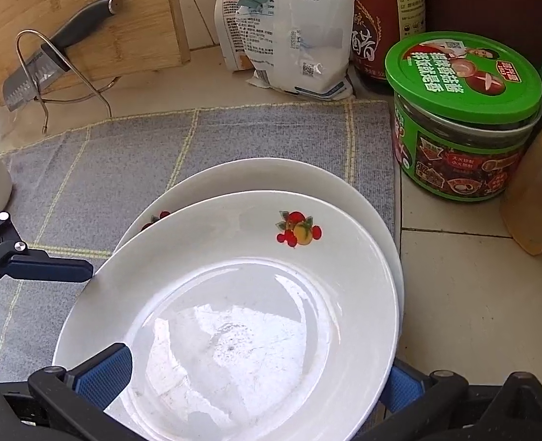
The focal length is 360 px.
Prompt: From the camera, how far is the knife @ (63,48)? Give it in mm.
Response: 320 millimetres

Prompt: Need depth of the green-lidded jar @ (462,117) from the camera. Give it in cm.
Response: 17 centimetres

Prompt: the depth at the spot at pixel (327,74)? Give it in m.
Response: 0.27 metres

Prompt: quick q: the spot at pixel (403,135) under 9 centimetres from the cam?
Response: nope

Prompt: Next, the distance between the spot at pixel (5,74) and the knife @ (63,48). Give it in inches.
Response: 6 inches

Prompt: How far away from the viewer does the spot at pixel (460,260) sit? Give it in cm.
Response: 21 centimetres

